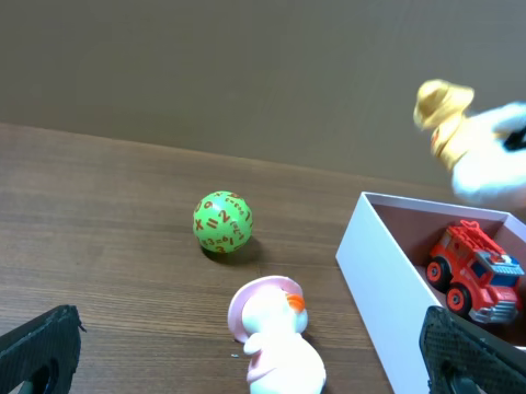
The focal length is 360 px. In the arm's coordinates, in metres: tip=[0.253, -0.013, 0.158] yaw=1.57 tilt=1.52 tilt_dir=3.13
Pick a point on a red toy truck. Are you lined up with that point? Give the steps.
Red toy truck: at (472, 271)
Going straight down, the gripper lands: below the picture
Error right in the picture ≈ 0.254 m
Error up in the picture ≈ 0.214 m
Picture right, in the arm's axes = (cos(yaw), sin(yaw)) = (cos(1.57), sin(1.57)) = (0.001, 1.000)
Picture up, in the arm's axes = (-sin(yaw), cos(yaw)) = (-1.000, 0.001)
Move = error right · picture right + error up · picture up = 0.254 · (0.001, 1.000) + 0.214 · (-1.000, 0.001) = (-0.214, 0.254) m
New position = tip + move = (0.253, -0.013) + (-0.214, 0.254) = (0.039, 0.241) m
Length of the move = √((-0.214)² + 0.254²) = 0.332 m
Lined up (within 0.02 m)? 0.332 ≥ 0.02, so no
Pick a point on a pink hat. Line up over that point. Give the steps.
Pink hat: at (279, 282)
Going straight down, the gripper lands: below the picture
Error right in the picture ≈ 0.047 m
Error up in the picture ≈ 0.156 m
Picture right, in the arm's axes = (cos(yaw), sin(yaw)) = (cos(1.57), sin(1.57)) = (0.001, 1.000)
Picture up, in the arm's axes = (-sin(yaw), cos(yaw)) = (-1.000, 0.001)
Move = error right · picture right + error up · picture up = 0.047 · (0.001, 1.000) + 0.156 · (-1.000, 0.001) = (-0.156, 0.047) m
New position = tip + move = (0.253, -0.013) + (-0.156, 0.047) = (0.097, 0.034) m
Length of the move = √((-0.156)² + 0.047²) = 0.163 m
Lined up before moving (within 0.02 m)? 0.163 ≥ 0.02, so no
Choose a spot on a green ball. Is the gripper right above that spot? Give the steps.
Green ball: at (224, 220)
Going straight down, the gripper lands: below the picture
Error right in the picture ≈ -0.006 m
Error up in the picture ≈ 0.229 m
Picture right, in the arm's axes = (cos(yaw), sin(yaw)) = (cos(1.57), sin(1.57)) = (0.001, 1.000)
Picture up, in the arm's axes = (-sin(yaw), cos(yaw)) = (-1.000, 0.001)
Move = error right · picture right + error up · picture up = -0.006 · (0.001, 1.000) + 0.229 · (-1.000, 0.001) = (-0.229, -0.006) m
New position = tip + move = (0.253, -0.013) + (-0.229, -0.006) = (0.024, -0.019) m
Length of the move = √((-0.229)² + (-0.006)²) = 0.229 m
Lined up (within 0.02 m)? 0.229 ≥ 0.02, so no
